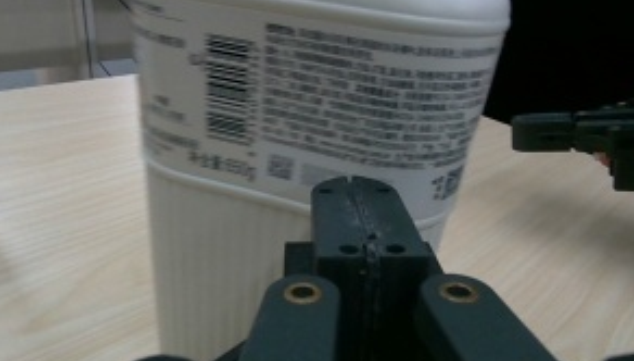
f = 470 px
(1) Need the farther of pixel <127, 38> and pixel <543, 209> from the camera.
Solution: pixel <127, 38>
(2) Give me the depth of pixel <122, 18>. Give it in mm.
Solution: around 1594 millimetres
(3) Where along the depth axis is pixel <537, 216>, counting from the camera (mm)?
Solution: around 386 millimetres
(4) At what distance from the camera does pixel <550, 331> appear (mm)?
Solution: around 264 millimetres
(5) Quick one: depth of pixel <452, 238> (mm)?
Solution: around 343 millimetres
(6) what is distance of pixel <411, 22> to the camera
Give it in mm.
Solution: around 111 millimetres
